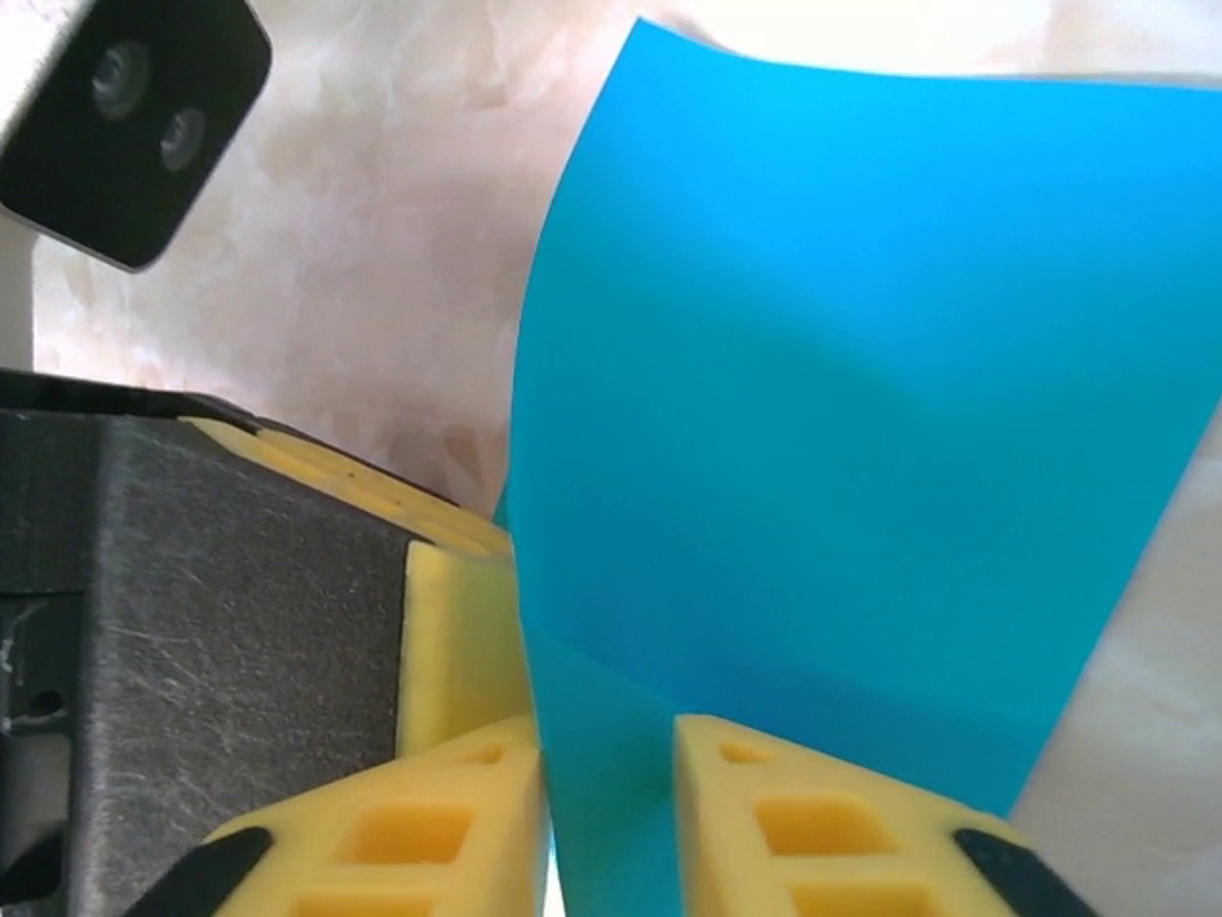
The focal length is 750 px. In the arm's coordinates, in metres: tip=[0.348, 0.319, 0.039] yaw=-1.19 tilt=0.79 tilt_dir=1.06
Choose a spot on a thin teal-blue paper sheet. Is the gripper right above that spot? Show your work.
Thin teal-blue paper sheet: pixel (867, 383)
Where the gripper would land: (616, 750)
Offset right in the picture ≈ 0.027 m
Offset up in the picture ≈ 0.047 m
Picture right, in the arm's axes = (cos(yaw), sin(yaw)) = (cos(-1.19), sin(-1.19)) = (0.372, -0.928)
Picture up, in the arm's axes = (-sin(yaw), cos(yaw)) = (0.928, 0.372)
Move = offset right × picture right + offset up × picture up = 0.027 × (0.372, -0.928) + 0.047 × (0.928, 0.372) = (0.054, -0.008) m
Goal = tip + move = (0.348, 0.319) + (0.054, -0.008) = (0.402, 0.311) m
Distance to move = √(0.054² + (-0.008)²) = 0.055 m
Lined up (within 0.02 m)? 0.055 ≥ 0.02, so no
